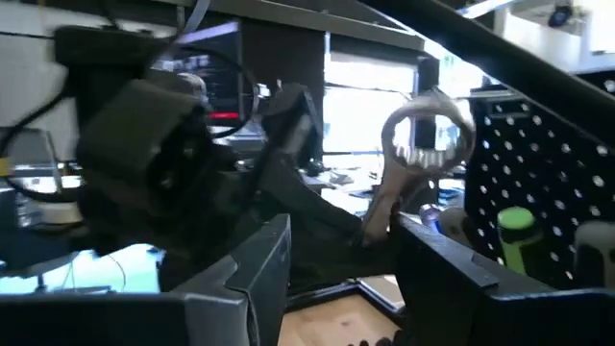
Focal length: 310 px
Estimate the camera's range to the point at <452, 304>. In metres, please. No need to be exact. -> Approximately 0.07 m.
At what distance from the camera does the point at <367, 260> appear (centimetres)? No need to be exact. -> It's about 15 cm away.
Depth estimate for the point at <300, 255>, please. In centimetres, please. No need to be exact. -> Somewhere near 15 cm.
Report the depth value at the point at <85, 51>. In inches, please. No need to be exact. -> Its depth is about 7 in.
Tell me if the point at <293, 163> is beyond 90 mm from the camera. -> Yes
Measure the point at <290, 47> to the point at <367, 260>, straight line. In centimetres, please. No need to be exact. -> Just about 349 cm.
